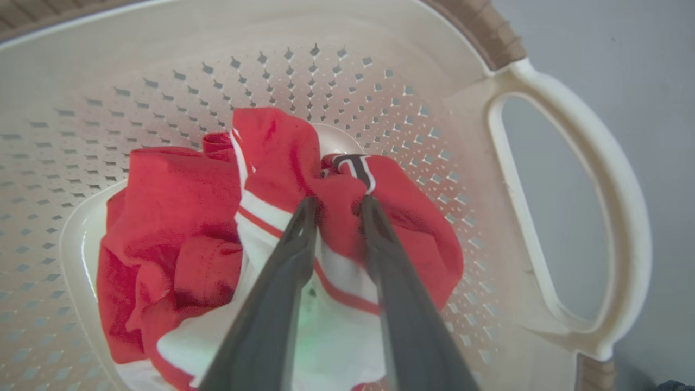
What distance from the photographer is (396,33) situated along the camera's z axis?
0.375 ft

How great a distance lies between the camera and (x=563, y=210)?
0.27m

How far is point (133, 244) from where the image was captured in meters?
0.12

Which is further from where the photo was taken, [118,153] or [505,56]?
[118,153]

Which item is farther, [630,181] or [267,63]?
[267,63]

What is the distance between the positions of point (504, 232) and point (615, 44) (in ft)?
1.09

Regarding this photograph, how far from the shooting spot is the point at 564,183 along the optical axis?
0.27m

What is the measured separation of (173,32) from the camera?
0.311ft

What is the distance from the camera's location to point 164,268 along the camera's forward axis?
0.422ft

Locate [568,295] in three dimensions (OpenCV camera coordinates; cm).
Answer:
(23.5, 11.4, 27.2)

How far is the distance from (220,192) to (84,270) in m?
0.16

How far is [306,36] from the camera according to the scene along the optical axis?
116 mm

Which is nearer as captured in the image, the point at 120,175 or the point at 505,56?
the point at 505,56

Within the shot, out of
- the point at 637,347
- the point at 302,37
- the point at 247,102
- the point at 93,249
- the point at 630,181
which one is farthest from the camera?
the point at 637,347

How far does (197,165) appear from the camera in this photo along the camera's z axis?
0.14 m

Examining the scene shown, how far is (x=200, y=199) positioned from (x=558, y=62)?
0.36m

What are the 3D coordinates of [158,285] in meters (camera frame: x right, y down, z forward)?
(-0.089, 0.046, 0.124)

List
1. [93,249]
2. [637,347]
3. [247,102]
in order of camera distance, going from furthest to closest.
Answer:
1. [637,347]
2. [93,249]
3. [247,102]

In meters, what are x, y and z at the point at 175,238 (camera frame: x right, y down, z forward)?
(-0.084, 0.025, 0.129)

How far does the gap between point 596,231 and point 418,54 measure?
302 mm

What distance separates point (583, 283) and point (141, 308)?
38.4cm

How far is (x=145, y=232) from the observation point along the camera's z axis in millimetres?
126

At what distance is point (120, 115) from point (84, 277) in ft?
0.50
